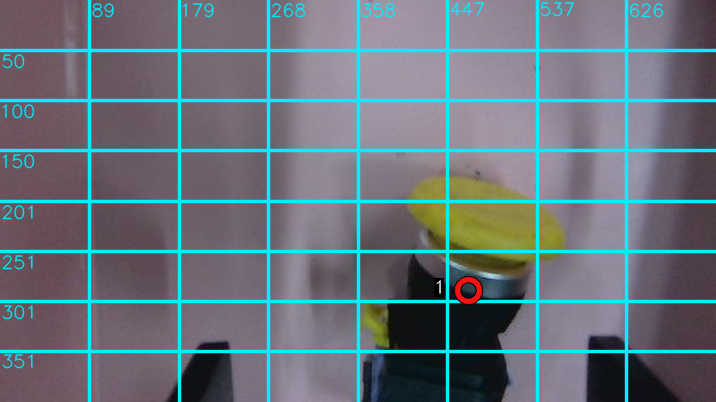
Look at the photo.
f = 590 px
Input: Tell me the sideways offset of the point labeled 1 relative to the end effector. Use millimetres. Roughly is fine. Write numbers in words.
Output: Right: thirteen millimetres.
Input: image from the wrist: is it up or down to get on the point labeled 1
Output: Up.
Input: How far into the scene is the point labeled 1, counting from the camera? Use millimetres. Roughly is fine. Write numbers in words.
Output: One hundred thirty-six millimetres.
